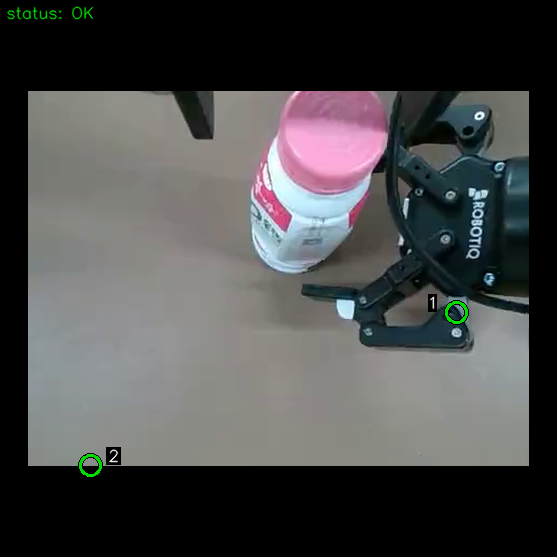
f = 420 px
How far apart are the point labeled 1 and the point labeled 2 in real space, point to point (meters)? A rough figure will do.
0.29 metres or so.

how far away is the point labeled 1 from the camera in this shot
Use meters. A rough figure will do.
Estimated at 0.20 metres.

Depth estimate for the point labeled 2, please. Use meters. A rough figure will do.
The point labeled 2 sits about 0.32 metres away.

